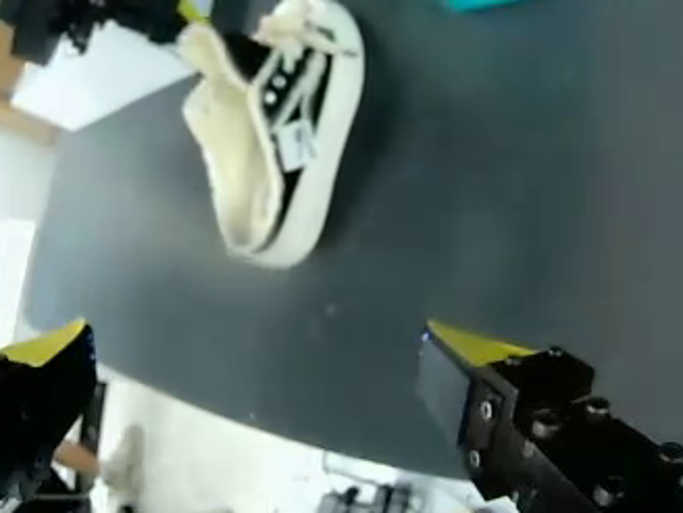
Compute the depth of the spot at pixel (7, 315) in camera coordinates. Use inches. approx. 40.2 inches
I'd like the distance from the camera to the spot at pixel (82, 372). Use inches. approx. 3.7 inches
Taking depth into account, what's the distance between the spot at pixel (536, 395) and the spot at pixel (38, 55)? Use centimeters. approx. 32.4 centimeters
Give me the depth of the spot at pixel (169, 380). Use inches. approx. 16.4 inches
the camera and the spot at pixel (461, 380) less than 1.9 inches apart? no
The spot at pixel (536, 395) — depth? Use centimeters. approx. 7.6 centimeters
